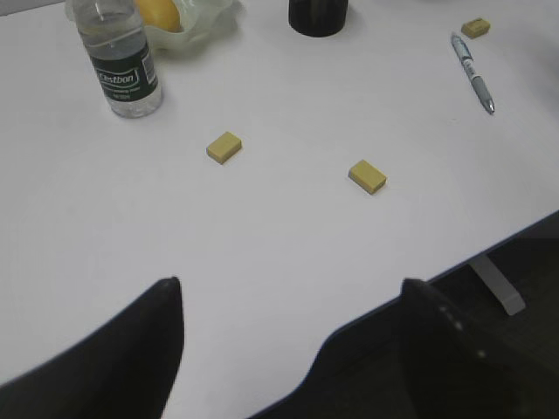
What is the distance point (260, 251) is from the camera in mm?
380

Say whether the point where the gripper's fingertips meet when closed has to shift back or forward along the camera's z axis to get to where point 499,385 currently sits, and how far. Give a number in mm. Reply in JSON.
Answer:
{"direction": "back", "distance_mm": 50}

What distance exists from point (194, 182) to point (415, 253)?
21.9cm

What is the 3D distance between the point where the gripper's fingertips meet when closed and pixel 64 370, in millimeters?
61

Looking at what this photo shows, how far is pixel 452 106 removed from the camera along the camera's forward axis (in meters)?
0.50

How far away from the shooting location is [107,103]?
19.13 inches

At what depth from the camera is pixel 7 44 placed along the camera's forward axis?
0.54m

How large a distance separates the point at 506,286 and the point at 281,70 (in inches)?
36.06

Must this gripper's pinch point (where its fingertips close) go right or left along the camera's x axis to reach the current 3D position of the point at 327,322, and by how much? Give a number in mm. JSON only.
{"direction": "right", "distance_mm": 36}

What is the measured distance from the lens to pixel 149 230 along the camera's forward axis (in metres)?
0.39

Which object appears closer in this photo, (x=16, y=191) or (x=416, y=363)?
(x=416, y=363)

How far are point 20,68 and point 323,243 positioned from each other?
1.381ft

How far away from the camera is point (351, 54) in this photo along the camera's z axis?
0.55 m

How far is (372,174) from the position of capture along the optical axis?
42.1 centimetres

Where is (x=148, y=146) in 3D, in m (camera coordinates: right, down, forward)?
(-0.137, -0.050, 0.450)

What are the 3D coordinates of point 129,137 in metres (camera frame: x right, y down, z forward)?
(-0.159, -0.059, 0.457)

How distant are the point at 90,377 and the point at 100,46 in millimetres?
395

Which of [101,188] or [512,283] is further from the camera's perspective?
[512,283]

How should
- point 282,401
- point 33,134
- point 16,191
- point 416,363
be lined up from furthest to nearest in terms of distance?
point 33,134
point 16,191
point 282,401
point 416,363

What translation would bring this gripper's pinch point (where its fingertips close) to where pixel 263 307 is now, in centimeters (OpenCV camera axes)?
(-1.6, 6.1, 23.0)

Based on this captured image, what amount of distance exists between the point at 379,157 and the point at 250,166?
0.14m

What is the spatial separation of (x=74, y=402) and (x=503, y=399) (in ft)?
0.21

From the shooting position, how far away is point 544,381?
7.1cm

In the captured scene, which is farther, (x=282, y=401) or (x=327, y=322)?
(x=327, y=322)

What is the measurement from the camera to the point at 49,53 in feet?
1.76

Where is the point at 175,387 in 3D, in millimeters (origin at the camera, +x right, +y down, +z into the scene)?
(-75, 140, 314)

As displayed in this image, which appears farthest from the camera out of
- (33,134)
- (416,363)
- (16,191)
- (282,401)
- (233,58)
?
(233,58)
